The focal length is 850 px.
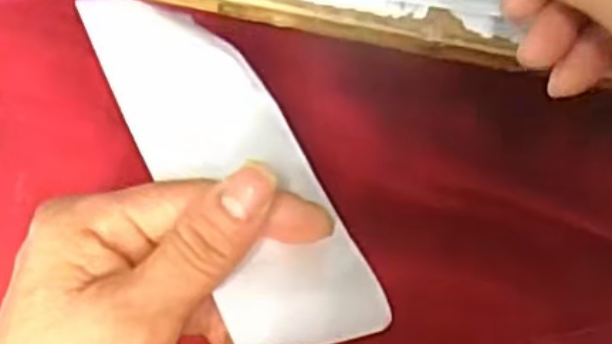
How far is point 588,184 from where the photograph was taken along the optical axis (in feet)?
1.305

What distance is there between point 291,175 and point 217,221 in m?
0.051

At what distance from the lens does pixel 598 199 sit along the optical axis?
39.1 centimetres

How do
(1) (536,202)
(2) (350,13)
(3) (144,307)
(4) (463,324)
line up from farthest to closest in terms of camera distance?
(1) (536,202)
(4) (463,324)
(2) (350,13)
(3) (144,307)

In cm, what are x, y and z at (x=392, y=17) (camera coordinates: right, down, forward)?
(3.1, -5.6, 30.7)

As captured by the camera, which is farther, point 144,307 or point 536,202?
point 536,202

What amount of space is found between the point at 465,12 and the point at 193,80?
0.331 ft

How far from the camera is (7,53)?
1.335 ft

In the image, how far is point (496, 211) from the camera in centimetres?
40.2

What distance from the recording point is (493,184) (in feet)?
1.355

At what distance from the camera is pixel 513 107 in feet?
1.429

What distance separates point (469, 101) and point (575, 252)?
0.104 metres

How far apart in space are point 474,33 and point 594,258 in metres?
0.128

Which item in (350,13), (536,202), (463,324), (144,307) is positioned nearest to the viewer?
(144,307)

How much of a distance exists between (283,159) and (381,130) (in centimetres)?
14.9

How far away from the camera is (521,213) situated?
398 mm

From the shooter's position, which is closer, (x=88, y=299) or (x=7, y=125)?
(x=88, y=299)

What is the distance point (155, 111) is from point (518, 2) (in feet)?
0.421

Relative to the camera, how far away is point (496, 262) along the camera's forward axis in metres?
0.383

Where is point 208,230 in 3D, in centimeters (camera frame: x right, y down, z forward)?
(-2.9, 1.8, 25.6)

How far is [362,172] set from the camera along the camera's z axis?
1.402 ft

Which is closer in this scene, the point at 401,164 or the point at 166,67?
the point at 166,67

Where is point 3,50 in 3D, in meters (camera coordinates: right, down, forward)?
(-0.142, -0.057, 0.409)
